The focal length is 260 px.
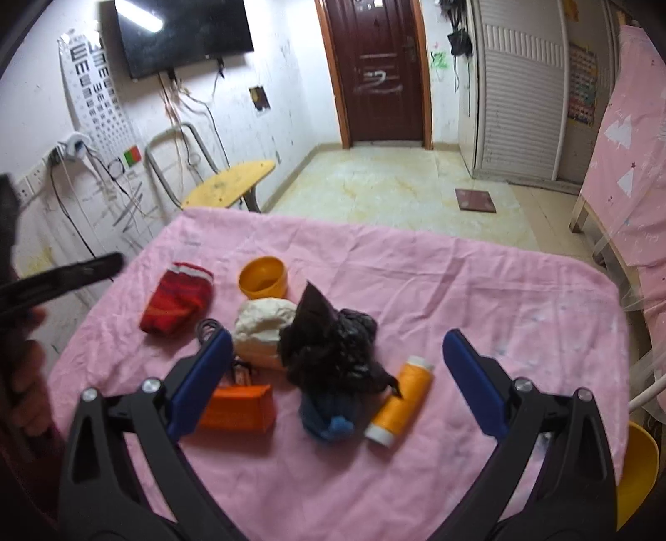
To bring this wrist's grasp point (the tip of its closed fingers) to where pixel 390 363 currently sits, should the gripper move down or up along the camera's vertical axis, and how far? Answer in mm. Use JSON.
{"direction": "down", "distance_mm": 27}

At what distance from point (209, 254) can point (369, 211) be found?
4.599 ft

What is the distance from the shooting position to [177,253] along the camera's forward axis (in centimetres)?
27.4

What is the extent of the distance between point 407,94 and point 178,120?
1937 millimetres

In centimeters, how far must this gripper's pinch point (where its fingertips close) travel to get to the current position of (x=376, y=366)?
2.6

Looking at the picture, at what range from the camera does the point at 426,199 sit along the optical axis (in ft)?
5.24

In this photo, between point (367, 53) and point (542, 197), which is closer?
point (542, 197)

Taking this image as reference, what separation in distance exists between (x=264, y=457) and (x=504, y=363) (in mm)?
159

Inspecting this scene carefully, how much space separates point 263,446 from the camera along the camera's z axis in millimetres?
120

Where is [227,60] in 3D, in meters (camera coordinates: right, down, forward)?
(-0.649, -1.189, 1.051)

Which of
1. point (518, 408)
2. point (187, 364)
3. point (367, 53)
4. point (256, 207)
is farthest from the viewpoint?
point (367, 53)

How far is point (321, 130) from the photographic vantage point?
7.718 feet

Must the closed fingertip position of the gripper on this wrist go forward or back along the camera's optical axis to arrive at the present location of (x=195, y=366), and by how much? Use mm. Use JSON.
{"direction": "back", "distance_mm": 54}

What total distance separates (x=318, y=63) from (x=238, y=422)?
258.6 centimetres

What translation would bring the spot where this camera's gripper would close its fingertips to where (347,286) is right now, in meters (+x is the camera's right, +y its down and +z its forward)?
(0.007, -0.018, 0.069)

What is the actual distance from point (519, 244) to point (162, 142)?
6.099 feet

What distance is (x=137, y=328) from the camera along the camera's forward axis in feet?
0.64

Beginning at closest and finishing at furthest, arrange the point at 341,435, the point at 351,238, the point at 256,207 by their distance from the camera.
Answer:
the point at 341,435
the point at 351,238
the point at 256,207

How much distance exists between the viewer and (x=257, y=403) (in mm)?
119

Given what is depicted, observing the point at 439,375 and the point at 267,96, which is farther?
the point at 267,96

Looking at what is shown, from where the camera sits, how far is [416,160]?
2035 mm

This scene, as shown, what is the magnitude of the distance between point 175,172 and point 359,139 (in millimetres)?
1912

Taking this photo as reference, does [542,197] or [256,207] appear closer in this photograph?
[256,207]

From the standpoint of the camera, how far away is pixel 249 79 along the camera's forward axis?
4.247 ft

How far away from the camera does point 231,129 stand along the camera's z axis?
49.60 inches

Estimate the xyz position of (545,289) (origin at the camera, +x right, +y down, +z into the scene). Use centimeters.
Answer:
(16.7, 2.1, 15.4)

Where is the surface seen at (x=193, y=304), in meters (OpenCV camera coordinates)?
(-0.124, 0.036, 0.194)
